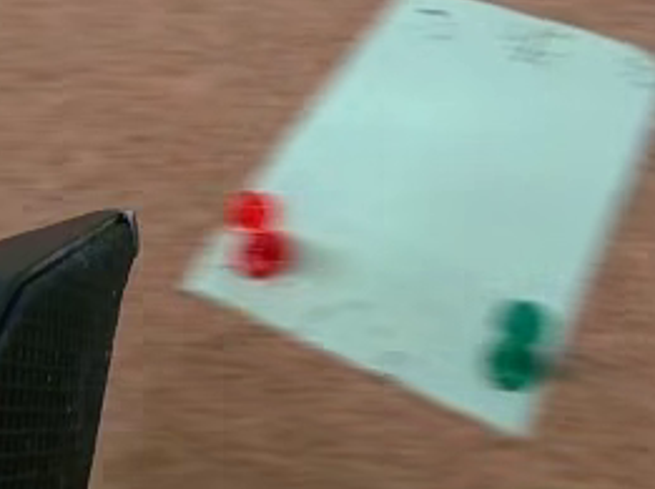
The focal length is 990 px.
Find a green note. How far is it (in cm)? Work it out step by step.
Location: (435, 199)
Endpoints: (299, 118), (600, 255)
Apparent size = √((600 − 299)² + (255 − 118)²) = 331 px
Actual size ≈ 5.1 cm
Depth = focal length × actual size ÷ apparent size = 990 × 5.1 ÷ 331 = 15.3 cm
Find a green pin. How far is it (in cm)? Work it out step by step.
Location: (513, 344)
Endpoints: (516, 302), (516, 389)
Apparent size = 389 − 302 = 87 px
Actual size ≈ 1.2 cm
Depth = focal length × actual size ÷ apparent size = 990 × 1.2 ÷ 87 = 13.7 cm
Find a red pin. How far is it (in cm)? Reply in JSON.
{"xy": [254, 236], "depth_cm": 13.4}
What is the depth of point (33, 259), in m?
0.083
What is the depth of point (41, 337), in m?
0.078
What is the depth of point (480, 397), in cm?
12.6
